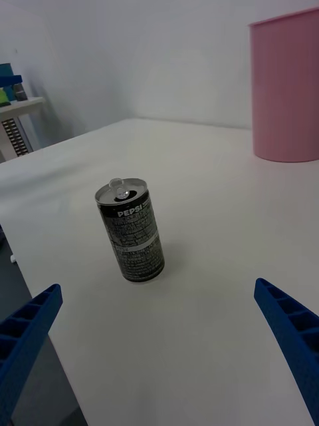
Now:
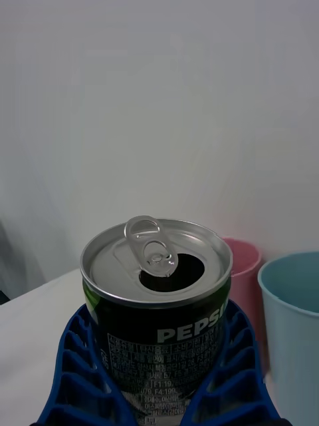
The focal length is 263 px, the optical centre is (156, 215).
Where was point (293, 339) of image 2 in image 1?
out of view
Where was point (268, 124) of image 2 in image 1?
out of view
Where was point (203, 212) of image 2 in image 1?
out of view
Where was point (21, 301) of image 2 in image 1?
[80, 138]
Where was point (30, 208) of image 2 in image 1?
[77, 60]
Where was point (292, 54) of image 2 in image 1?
out of view
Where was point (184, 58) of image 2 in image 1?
out of view
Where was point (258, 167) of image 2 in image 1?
out of view
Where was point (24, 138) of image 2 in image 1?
out of view
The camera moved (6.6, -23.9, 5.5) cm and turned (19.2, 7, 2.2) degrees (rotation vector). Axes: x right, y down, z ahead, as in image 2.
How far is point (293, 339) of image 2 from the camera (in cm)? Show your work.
In image 1: out of view, so can't triangulate
Estimated depth ≈ 31.1 cm
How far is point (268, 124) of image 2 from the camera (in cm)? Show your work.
In image 1: out of view, so can't triangulate
Estimated depth ≈ 41.3 cm
